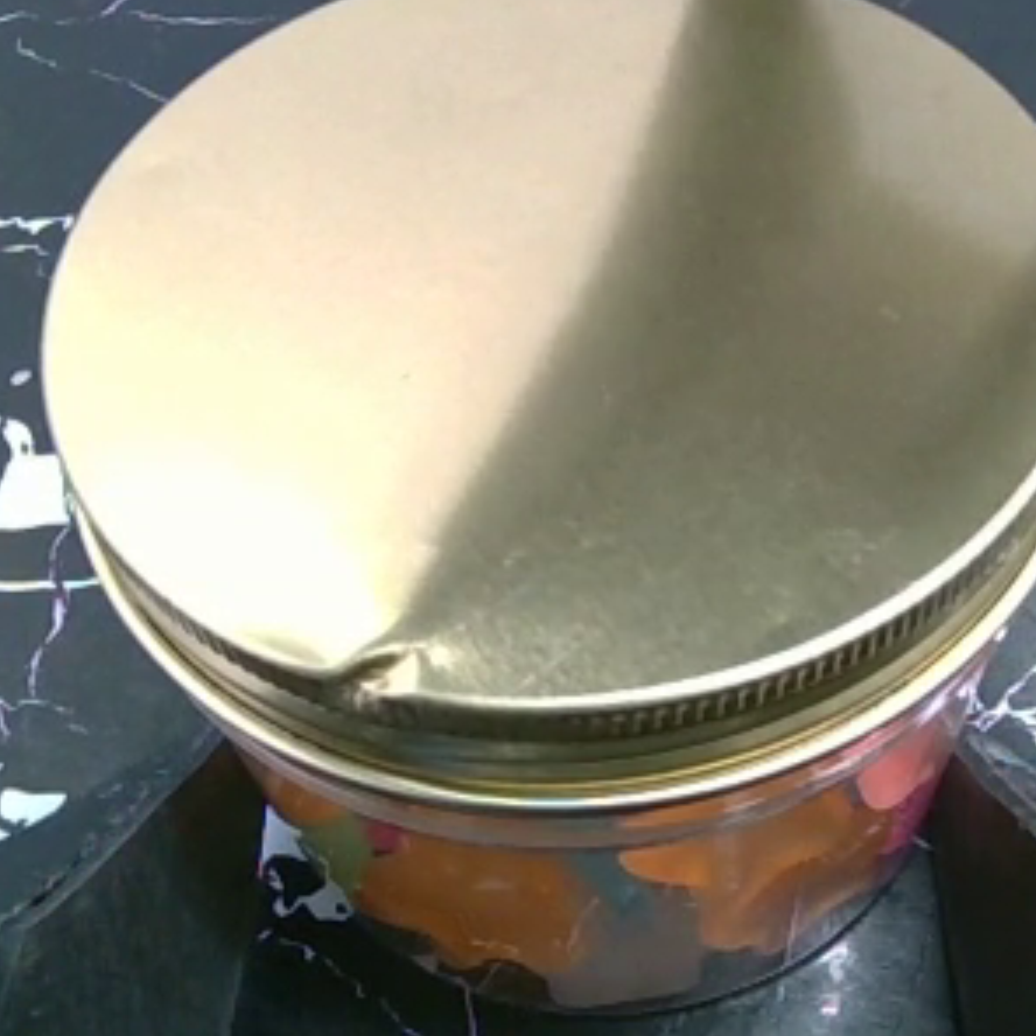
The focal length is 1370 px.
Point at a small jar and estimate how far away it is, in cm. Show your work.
Position in the image: (568, 355)
Edges: (81, 213), (987, 647)
Size in pixels = √((987 - 81)² + (647 - 213)²) = 1005 px
Actual size ≈ 7.8 cm
Distance from the camera = focal length · actual size / size in pixels = 1370 · 7.8 / 1005 = 10.6 cm
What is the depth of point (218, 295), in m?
0.103
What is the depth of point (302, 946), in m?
0.149
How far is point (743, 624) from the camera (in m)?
0.087
